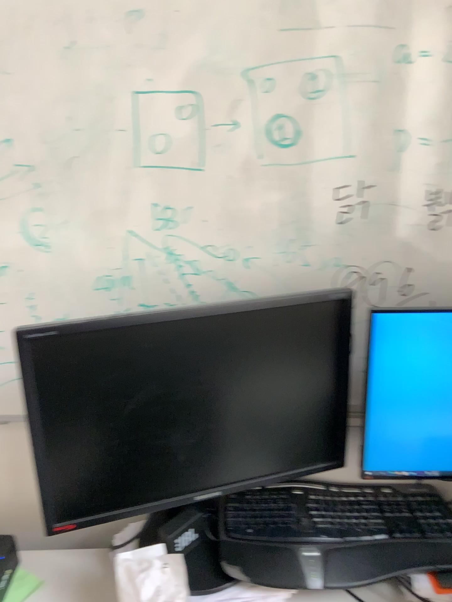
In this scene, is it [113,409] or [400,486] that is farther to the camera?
[400,486]

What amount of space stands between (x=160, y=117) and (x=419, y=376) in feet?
2.12

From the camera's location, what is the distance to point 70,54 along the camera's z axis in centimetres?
87

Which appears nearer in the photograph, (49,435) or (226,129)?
(49,435)

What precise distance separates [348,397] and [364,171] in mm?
473

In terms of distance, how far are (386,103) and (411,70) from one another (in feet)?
0.22

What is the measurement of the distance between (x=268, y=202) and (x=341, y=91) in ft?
0.75

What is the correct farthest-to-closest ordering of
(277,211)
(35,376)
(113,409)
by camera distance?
(277,211) → (113,409) → (35,376)

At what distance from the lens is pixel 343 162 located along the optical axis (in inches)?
35.9

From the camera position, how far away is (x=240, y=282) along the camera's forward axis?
0.98m

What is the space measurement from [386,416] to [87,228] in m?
0.65

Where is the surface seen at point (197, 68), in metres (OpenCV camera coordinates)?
(-0.05, -0.39, 0.87)

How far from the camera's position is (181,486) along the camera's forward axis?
0.89 metres

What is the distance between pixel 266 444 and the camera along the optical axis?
36.2 inches

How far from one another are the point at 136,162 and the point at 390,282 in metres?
0.54

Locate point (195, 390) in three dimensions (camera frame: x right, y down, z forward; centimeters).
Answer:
(-5, 16, 84)

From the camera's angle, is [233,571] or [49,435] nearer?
[49,435]

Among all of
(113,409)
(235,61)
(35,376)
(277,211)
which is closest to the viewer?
(35,376)

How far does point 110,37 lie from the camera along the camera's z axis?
2.82ft

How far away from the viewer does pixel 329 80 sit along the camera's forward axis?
0.87 metres

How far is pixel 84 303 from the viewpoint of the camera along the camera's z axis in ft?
3.29

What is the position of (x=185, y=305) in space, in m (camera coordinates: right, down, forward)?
(-0.06, 0.02, 0.81)

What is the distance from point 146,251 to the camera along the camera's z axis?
97cm
